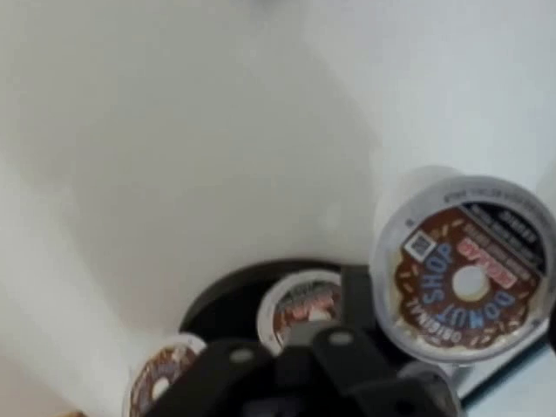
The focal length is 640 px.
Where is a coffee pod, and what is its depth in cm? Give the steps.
Pixel: (466, 266)
Endpoints: (466, 176), (466, 363)
Apparent size = 363 - 176 = 187 px
True size ≈ 4.8 cm
Distance = focal length * true size / apparent size = 640 * 4.8 / 187 = 16.4 cm
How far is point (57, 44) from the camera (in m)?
0.271
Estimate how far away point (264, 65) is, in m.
0.272
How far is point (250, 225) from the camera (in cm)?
31.5
